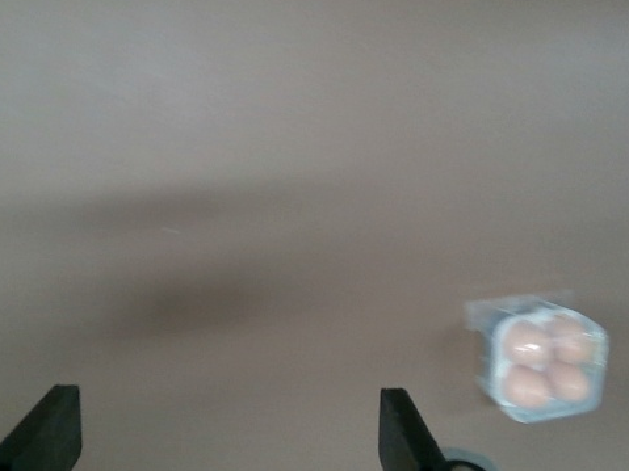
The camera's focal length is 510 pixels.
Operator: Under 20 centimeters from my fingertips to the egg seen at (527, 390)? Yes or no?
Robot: No.
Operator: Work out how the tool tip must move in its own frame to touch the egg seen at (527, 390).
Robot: 26.3 centimeters right, then 14.3 centimeters down, then 31.1 centimeters forward.
